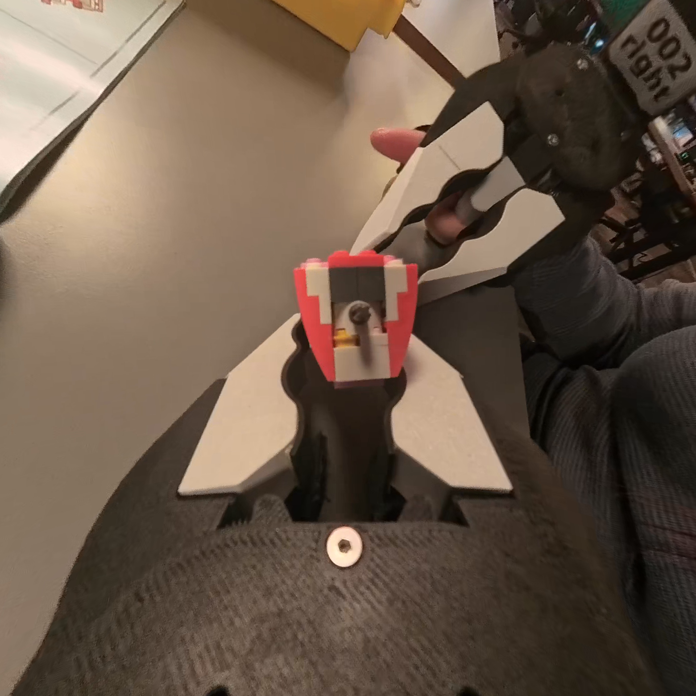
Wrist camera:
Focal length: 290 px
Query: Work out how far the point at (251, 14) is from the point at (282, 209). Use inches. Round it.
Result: 7 inches.
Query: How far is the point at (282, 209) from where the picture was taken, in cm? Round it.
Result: 17 centimeters.
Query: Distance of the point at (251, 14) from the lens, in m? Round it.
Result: 0.22 meters.
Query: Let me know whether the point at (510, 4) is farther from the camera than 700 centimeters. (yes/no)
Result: No.
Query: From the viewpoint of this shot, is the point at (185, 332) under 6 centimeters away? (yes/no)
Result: No.
